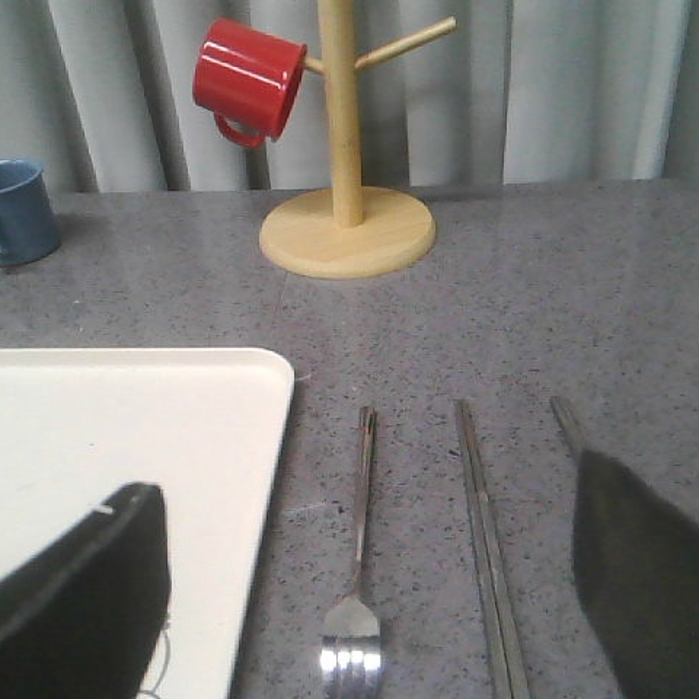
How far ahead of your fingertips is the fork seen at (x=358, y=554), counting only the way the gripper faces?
about 0.184m

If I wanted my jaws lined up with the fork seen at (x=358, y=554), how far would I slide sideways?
left by 0.005m

